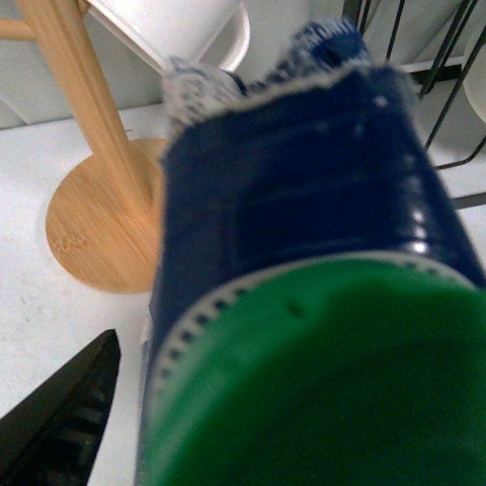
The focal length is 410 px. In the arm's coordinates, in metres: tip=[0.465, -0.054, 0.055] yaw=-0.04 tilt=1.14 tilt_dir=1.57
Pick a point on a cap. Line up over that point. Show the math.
Cap: pixel (347, 385)
Going straight down, the gripper lands at: (261, 334)
Error right in the picture: about 0.017 m
Error up in the picture: about -0.017 m
Picture right, in the arm's axes = (cos(yaw), sin(yaw)) = (cos(-0.04), sin(-0.04)) = (0.999, -0.040)
Picture up, in the arm's axes = (-sin(yaw), cos(yaw)) = (0.040, 0.999)
Move = error right * picture right + error up * picture up = 0.017 * (0.999, -0.040) + (-0.017) * (0.040, 0.999) = (0.016, -0.018) m
Target = tip + move = (0.465, -0.054) + (0.016, -0.018) = (0.481, -0.072) m
Length of the move = sqrt(0.016^2 + (-0.018)^2) = 0.024 m
Lined up already (within 0.02 m)? 0.024 >= 0.02, so no
